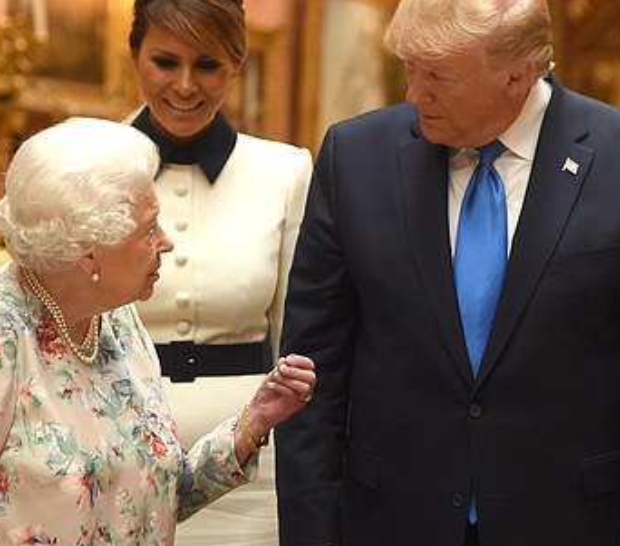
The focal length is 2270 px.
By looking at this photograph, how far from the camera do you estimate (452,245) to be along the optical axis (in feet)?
12.8

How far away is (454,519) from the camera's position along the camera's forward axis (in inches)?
153

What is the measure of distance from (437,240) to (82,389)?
0.72m

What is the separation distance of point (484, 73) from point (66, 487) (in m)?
1.00

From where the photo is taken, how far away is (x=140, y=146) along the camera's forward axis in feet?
11.5

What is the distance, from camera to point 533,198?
3.85 m

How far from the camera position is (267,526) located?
4.50 meters

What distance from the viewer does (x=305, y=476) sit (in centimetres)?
395

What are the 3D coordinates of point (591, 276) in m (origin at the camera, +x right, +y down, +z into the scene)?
(0.47, 0.01, 3.82)

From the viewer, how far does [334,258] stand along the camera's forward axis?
4.02m

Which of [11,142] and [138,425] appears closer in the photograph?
[138,425]

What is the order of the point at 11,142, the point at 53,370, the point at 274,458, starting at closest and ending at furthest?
the point at 53,370, the point at 274,458, the point at 11,142

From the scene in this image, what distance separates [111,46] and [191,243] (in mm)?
4625

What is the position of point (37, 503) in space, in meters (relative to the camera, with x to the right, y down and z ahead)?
(-0.41, 0.35, 3.41)

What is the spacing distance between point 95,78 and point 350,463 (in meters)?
5.20

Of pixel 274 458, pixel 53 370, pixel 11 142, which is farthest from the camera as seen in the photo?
pixel 11 142

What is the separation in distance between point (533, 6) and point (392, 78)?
829 centimetres

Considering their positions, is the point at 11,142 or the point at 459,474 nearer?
the point at 459,474

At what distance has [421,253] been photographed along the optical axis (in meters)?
3.87

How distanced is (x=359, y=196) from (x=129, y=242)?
65 centimetres

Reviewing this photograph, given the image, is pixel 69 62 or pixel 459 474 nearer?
pixel 459 474

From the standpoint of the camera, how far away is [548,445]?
12.7 ft

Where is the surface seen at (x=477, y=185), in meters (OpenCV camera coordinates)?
(0.29, -0.15, 3.92)
